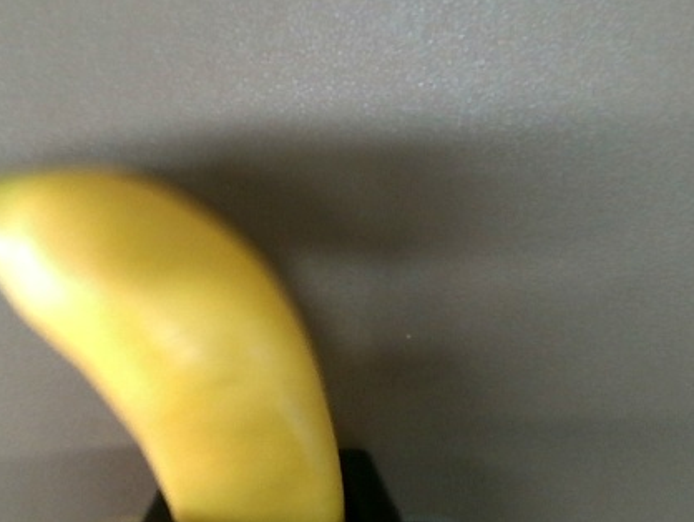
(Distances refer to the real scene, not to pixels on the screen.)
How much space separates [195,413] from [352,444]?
0.05 metres

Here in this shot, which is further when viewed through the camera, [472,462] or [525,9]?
[472,462]

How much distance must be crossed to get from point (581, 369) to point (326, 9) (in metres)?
0.09

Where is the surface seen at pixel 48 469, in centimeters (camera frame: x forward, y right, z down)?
(15.5, -7.3, 5.1)

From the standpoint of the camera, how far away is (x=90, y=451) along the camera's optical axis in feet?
0.50

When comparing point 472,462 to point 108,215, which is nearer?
point 108,215

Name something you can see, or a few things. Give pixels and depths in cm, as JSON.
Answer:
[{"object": "banana", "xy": [180, 354], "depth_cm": 11.0}]

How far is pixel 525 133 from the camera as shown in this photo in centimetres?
13.3

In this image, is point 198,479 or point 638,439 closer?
point 198,479

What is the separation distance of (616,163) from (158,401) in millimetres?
101

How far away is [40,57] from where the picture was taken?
0.439 ft

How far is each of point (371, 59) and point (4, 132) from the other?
82 millimetres

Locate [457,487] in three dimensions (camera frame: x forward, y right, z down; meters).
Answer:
(0.152, 0.025, 0.053)

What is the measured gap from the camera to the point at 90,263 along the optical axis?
0.11 m

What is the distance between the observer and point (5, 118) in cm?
13.7

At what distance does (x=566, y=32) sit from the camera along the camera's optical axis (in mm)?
129

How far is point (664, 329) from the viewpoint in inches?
5.53

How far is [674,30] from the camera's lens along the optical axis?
0.420 ft
